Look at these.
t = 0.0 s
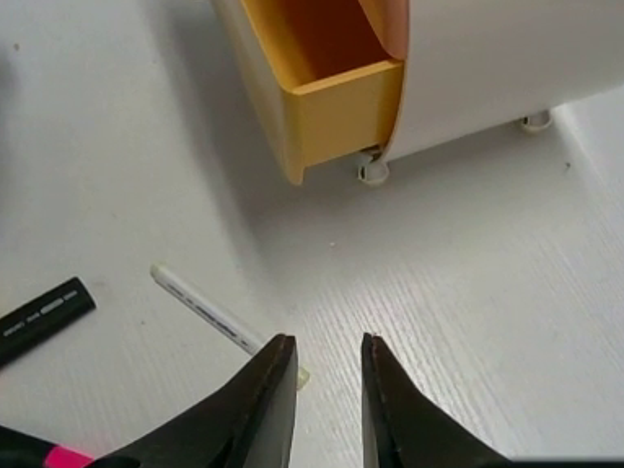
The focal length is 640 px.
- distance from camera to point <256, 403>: 104 mm
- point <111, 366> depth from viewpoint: 396 mm
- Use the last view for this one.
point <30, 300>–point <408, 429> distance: 377 mm
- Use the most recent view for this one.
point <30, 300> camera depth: 413 mm
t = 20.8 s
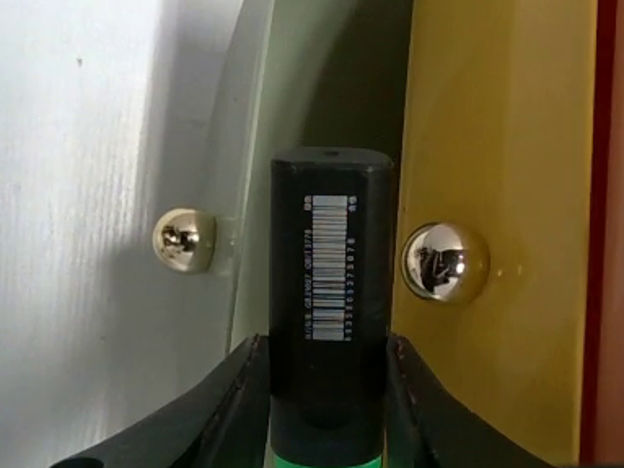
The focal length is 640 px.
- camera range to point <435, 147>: 189 mm
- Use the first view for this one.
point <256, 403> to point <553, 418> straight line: 329 mm
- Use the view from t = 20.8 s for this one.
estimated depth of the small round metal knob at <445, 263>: 158 mm
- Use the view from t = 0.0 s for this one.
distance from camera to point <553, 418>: 379 mm
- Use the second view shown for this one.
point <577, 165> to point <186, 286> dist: 182 mm
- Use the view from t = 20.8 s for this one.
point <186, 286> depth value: 275 mm
